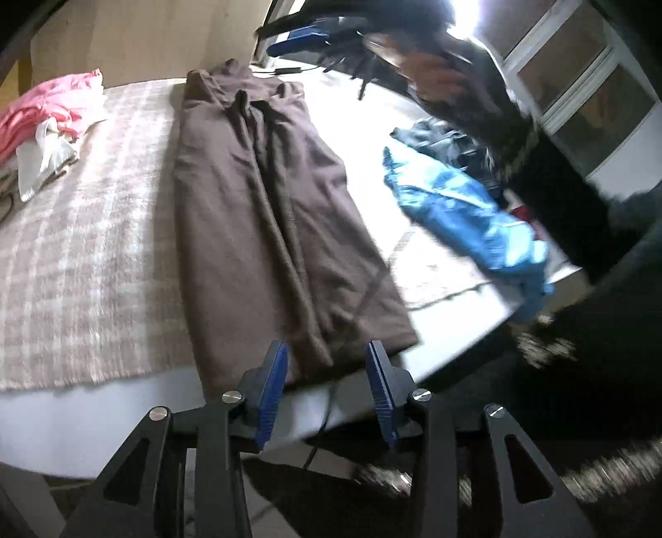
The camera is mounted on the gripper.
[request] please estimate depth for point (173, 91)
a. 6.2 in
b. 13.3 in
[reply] b
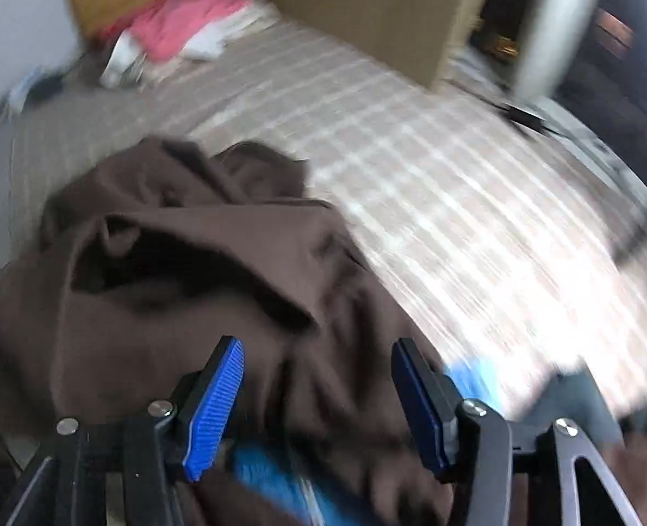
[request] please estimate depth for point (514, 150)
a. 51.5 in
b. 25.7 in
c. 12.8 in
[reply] c
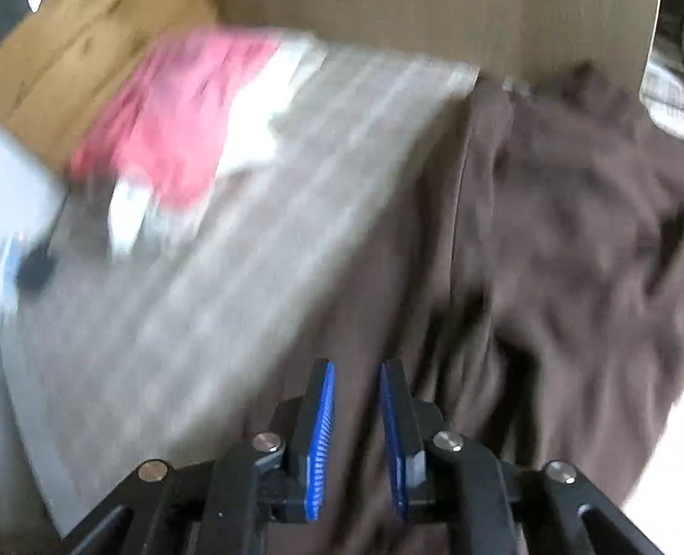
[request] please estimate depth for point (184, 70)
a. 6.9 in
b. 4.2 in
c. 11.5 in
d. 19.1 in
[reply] c
